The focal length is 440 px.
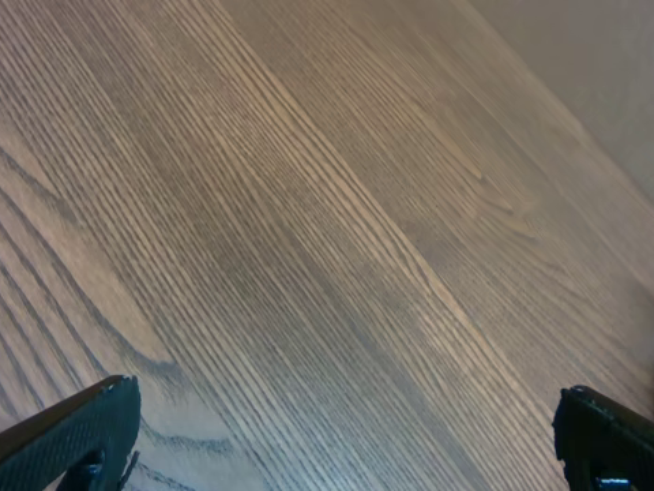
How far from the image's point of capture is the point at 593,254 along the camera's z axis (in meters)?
0.382

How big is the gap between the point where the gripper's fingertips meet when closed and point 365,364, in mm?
137

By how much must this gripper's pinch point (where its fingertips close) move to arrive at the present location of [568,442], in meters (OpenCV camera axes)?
(0.046, 0.007, -0.007)

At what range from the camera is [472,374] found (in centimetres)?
25.5

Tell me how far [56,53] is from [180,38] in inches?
2.93

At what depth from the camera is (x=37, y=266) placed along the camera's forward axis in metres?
0.186

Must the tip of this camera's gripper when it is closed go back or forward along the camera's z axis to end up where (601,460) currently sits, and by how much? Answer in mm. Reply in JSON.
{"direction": "back", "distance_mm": 18}

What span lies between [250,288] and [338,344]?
53 mm

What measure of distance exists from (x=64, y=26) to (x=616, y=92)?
20.94 inches

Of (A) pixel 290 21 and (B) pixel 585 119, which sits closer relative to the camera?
(A) pixel 290 21

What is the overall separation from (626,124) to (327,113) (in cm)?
39.0

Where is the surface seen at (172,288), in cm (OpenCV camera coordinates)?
(-7.0, 2.0, 20.5)

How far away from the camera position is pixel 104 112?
0.235 m

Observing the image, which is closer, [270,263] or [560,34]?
[270,263]

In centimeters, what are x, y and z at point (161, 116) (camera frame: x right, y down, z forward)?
(-9.1, -7.1, 24.9)

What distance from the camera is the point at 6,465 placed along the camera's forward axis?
0.205ft

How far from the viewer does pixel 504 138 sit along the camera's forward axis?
16.32 inches

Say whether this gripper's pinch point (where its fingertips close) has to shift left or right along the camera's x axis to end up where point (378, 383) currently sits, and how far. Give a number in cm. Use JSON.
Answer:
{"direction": "right", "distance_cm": 2.2}

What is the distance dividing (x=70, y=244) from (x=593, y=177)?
48.4 cm

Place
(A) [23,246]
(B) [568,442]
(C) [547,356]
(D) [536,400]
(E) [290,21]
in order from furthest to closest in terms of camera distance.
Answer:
(E) [290,21] → (C) [547,356] → (D) [536,400] → (A) [23,246] → (B) [568,442]

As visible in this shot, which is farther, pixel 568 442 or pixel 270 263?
pixel 270 263

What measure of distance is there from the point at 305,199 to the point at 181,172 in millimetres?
71

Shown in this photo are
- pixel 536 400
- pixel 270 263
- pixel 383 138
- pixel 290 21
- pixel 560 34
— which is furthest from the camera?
pixel 560 34

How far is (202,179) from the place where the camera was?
240 millimetres

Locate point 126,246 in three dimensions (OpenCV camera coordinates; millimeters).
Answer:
(-91, 0, 206)

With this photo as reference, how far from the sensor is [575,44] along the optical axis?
492 millimetres

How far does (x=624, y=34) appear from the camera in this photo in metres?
0.459
